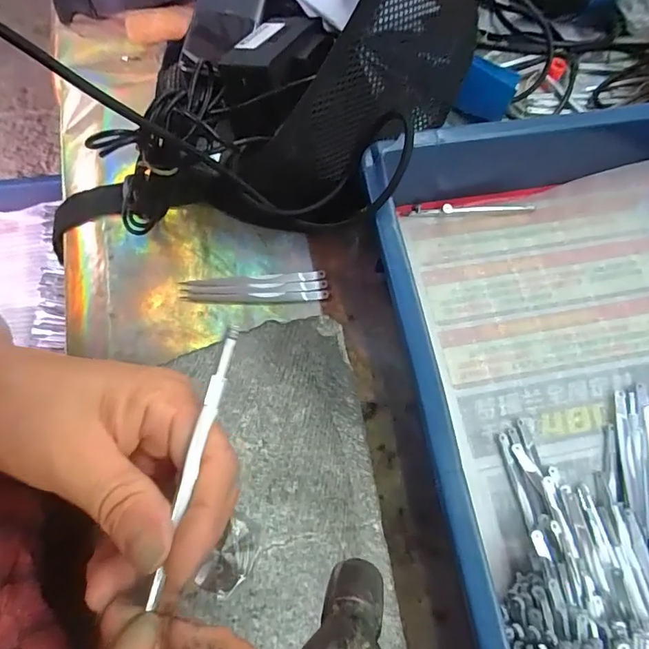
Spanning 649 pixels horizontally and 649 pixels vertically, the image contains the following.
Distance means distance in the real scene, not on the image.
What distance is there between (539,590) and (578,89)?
41.6 cm

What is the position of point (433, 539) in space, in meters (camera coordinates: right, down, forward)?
(0.072, 0.144, 0.305)

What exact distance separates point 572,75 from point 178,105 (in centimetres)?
36.0

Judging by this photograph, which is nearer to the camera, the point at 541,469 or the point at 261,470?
the point at 261,470

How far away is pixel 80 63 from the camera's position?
1.409ft

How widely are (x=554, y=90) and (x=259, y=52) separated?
27.4 cm

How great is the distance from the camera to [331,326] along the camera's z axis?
0.931 ft

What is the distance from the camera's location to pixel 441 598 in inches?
11.40

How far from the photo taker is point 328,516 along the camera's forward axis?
0.248 metres

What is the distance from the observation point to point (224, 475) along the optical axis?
0.566 ft

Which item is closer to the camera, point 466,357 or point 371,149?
point 371,149

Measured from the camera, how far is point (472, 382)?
32.8 centimetres

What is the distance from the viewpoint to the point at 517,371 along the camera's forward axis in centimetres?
33.3

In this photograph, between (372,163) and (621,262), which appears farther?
(621,262)

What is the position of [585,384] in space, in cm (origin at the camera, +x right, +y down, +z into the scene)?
(19.0, 4.3, 33.3)

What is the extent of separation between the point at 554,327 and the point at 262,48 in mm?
290

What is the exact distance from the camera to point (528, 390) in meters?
0.328

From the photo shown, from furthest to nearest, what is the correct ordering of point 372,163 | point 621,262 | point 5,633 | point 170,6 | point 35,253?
point 35,253
point 170,6
point 621,262
point 372,163
point 5,633

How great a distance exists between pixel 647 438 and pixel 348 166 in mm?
275

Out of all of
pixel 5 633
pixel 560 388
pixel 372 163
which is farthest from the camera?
pixel 560 388

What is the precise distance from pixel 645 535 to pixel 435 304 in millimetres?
198

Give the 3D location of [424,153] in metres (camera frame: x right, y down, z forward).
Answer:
(0.069, -0.117, 0.315)

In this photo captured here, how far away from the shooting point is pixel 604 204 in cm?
38.3
